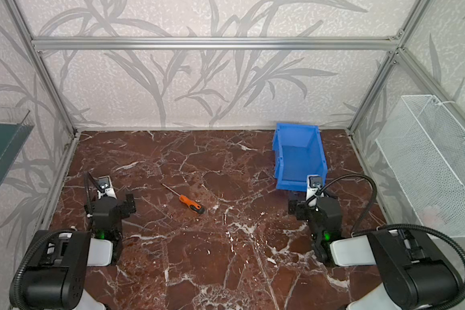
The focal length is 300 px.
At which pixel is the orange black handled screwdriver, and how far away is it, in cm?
(192, 204), 98.1 cm
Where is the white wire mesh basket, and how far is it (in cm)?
(448, 183), 65.6 cm
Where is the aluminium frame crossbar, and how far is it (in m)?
(388, 43), 0.960 m
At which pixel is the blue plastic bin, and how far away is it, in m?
(298, 153), 1.148 m
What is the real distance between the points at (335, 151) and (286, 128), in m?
0.240
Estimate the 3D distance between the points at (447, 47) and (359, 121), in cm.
43.5
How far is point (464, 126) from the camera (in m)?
0.731
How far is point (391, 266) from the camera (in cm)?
48.1
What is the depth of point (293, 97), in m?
1.169
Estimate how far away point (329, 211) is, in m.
0.721
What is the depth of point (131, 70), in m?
1.061
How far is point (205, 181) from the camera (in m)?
1.072
